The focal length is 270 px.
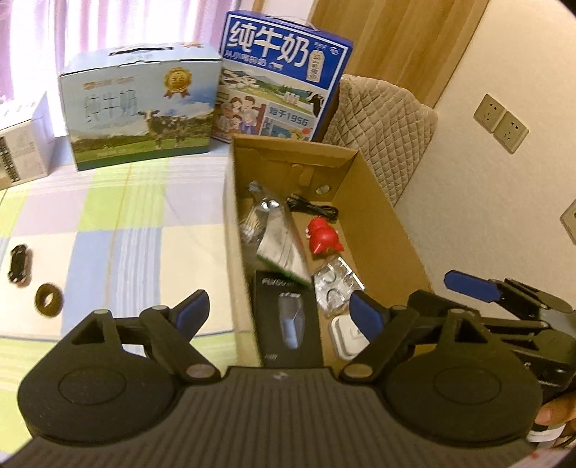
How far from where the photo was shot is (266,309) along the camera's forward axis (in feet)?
0.988

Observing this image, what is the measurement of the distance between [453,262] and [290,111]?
662 millimetres

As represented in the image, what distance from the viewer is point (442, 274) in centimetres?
75.4

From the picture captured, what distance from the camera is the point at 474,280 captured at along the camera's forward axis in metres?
0.182

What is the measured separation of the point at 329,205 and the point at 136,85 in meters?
0.407

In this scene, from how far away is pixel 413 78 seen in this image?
1.952 feet

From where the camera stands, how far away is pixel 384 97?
58.3 centimetres

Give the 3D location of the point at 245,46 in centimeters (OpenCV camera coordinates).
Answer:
(-6.2, -32.0, 38.9)

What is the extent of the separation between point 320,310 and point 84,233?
0.374 m

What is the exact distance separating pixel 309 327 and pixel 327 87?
38.1cm

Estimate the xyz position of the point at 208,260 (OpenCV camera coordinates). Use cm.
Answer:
(-10.2, 4.4, 37.3)

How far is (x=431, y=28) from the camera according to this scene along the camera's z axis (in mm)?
466

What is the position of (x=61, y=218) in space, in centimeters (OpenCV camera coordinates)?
(-35.9, -1.9, 33.1)

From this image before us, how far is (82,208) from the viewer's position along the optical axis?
1.168ft

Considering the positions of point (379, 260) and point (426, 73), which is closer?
point (379, 260)

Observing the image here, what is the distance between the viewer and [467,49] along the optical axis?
520 millimetres

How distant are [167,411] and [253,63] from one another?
496mm

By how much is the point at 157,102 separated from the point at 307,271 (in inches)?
14.03

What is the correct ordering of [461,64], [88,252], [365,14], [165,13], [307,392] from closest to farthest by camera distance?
[307,392]
[88,252]
[365,14]
[461,64]
[165,13]

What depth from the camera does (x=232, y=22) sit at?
358mm

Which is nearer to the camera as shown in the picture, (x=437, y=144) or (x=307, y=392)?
(x=307, y=392)

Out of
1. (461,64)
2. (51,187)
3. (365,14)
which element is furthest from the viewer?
(461,64)
